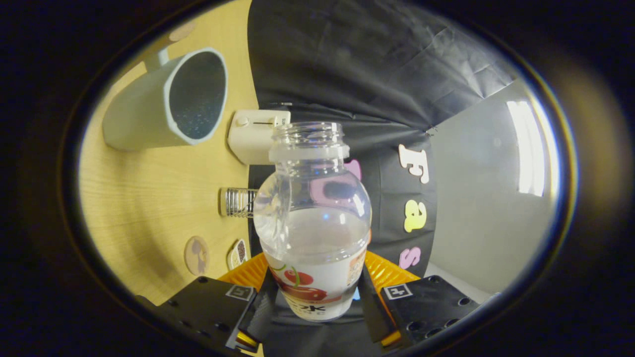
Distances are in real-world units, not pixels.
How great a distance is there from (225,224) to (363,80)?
3.094 ft

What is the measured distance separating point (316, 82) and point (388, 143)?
26.31 inches

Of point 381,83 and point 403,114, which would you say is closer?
point 381,83

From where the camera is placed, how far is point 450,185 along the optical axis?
4.076 feet

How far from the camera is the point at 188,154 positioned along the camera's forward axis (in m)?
0.188

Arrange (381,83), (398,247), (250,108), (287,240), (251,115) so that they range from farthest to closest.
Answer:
(398,247) > (381,83) > (250,108) > (251,115) > (287,240)

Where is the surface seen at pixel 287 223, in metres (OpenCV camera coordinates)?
(-0.016, 0.021, 0.074)

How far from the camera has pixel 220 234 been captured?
293 millimetres

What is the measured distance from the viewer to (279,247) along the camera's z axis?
0.246ft

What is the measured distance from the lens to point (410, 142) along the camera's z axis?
3.726 ft

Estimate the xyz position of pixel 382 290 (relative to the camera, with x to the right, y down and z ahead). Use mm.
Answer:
(34, 67, 67)

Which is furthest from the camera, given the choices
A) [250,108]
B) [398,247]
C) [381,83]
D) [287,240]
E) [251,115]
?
[398,247]

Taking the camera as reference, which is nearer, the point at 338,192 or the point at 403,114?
the point at 338,192

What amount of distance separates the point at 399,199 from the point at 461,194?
34.66 inches

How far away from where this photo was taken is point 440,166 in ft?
4.216

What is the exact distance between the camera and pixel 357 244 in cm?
7.8

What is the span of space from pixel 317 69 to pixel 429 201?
1312 millimetres

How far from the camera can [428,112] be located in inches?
37.03

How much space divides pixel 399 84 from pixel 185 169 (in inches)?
41.17

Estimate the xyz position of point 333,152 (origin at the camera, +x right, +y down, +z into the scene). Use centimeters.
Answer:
(0.6, -1.7, 7.5)

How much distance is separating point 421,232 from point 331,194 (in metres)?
1.296

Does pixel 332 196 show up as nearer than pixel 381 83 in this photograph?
Yes

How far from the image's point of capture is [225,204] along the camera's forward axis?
31.1 centimetres
